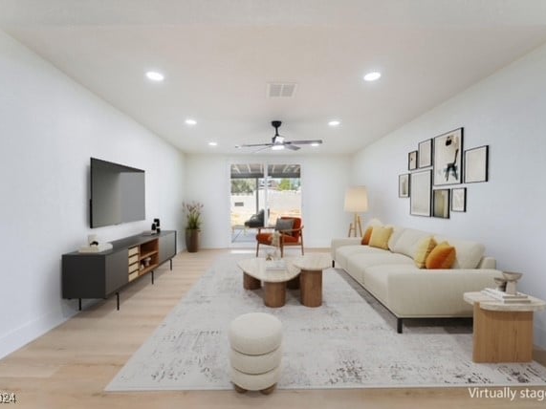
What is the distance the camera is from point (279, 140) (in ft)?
13.9

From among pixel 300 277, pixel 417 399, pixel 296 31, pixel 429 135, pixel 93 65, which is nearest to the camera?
pixel 417 399

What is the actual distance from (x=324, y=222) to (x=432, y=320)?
15.5 ft

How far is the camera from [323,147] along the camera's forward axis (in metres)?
6.62

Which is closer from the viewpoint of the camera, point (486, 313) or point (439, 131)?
point (486, 313)

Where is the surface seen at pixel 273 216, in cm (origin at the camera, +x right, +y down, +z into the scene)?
(-1, 32, 751)

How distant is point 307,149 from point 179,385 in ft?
19.0

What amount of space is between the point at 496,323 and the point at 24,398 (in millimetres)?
3331

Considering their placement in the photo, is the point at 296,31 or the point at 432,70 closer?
the point at 296,31

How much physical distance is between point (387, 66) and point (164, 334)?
10.8 ft

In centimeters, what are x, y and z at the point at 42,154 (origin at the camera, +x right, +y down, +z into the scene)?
(-218, -47, 256)

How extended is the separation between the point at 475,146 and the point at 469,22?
191cm

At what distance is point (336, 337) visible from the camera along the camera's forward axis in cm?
254

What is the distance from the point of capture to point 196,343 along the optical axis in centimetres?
241

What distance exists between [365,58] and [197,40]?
4.82 ft

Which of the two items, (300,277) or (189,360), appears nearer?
(189,360)

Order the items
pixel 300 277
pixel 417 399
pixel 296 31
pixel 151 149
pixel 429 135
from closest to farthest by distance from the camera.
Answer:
pixel 417 399, pixel 296 31, pixel 300 277, pixel 429 135, pixel 151 149

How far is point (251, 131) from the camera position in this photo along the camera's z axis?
500 centimetres

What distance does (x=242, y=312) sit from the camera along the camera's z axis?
3086 millimetres

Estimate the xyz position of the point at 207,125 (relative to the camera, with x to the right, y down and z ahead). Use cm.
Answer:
(-111, -133, 463)

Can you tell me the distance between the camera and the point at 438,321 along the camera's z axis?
288 cm

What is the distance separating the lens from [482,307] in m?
2.13

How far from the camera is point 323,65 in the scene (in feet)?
8.60
